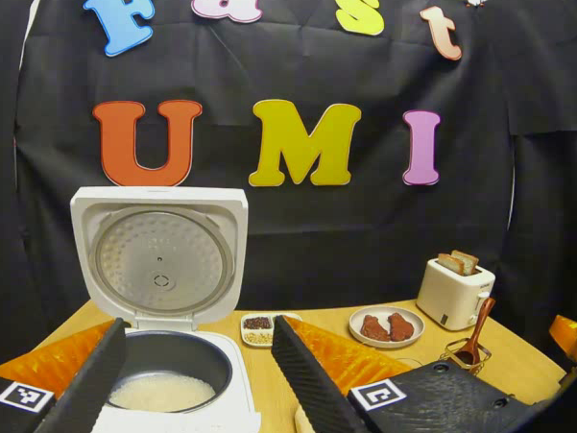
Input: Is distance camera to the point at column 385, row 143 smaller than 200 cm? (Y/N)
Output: Y.
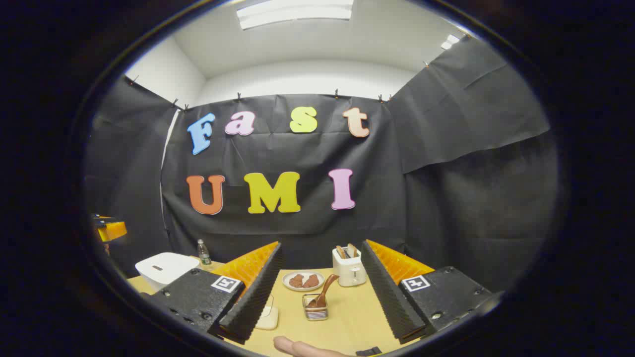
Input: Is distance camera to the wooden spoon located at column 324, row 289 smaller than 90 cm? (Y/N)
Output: Y.
